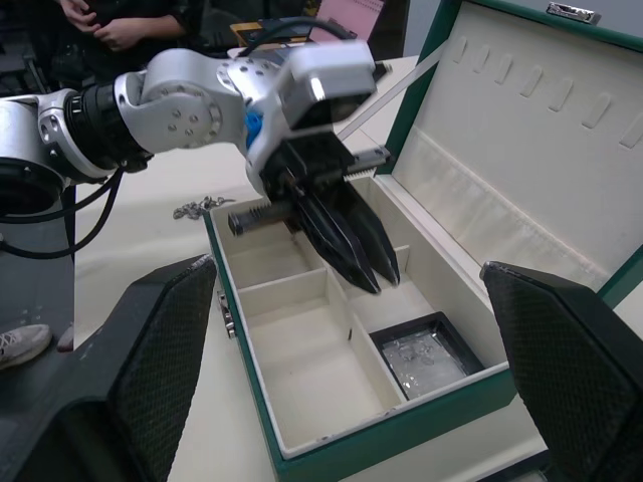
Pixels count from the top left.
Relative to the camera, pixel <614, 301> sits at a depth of 8 inches.
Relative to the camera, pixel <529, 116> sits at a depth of 10 inches.
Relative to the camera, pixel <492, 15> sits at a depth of 11 inches.
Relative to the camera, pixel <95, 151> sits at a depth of 11 inches.
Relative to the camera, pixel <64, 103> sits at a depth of 11 inches.
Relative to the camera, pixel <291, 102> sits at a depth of 8 inches.
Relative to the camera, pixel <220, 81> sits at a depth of 10 inches.
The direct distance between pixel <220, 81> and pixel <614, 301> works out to 11 inches.
